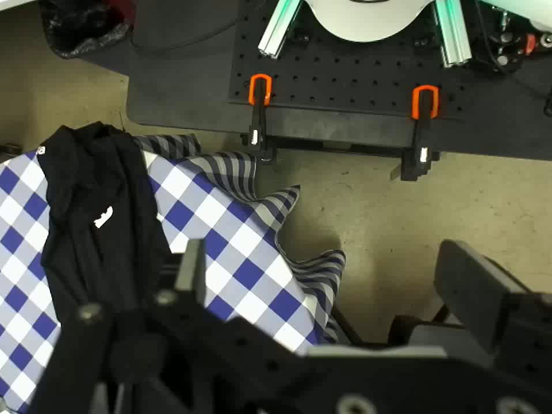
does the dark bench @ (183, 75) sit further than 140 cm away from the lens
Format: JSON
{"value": false}
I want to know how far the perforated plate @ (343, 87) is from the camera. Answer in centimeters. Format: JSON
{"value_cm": 65.6}
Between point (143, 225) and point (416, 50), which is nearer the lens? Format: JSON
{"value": "point (416, 50)"}
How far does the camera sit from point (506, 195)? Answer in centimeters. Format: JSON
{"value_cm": 133.1}
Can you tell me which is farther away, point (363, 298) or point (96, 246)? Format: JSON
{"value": "point (363, 298)"}
